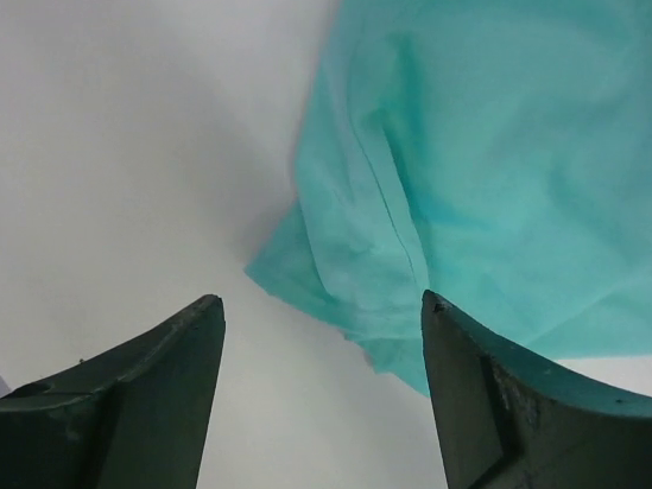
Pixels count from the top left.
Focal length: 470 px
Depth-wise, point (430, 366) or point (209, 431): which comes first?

point (430, 366)

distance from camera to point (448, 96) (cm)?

about 22.9 centimeters

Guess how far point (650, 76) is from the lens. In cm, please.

about 21.9 centimeters

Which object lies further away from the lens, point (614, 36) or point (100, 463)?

point (614, 36)

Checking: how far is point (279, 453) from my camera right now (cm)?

about 32.9 centimeters

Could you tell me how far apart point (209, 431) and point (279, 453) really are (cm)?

about 5.4 centimeters

